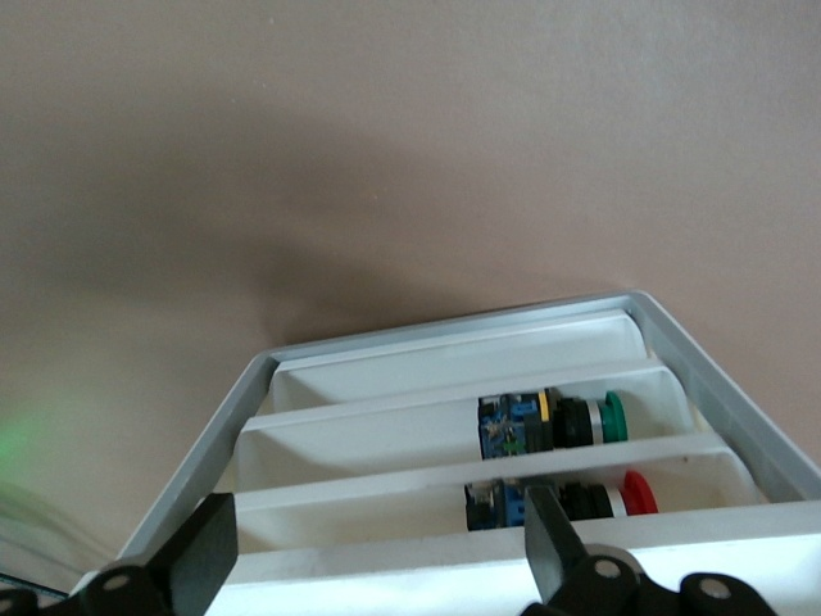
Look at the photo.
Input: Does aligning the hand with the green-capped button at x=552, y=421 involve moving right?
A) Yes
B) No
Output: A
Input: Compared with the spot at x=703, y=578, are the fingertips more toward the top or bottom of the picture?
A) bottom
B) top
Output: B
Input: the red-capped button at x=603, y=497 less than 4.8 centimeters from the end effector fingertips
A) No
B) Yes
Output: A
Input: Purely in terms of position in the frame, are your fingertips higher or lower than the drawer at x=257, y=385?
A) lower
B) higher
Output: A
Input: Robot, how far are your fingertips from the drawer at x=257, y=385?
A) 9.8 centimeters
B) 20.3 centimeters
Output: B
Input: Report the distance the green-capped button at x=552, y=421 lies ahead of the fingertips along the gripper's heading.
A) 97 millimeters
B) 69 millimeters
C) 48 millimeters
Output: A
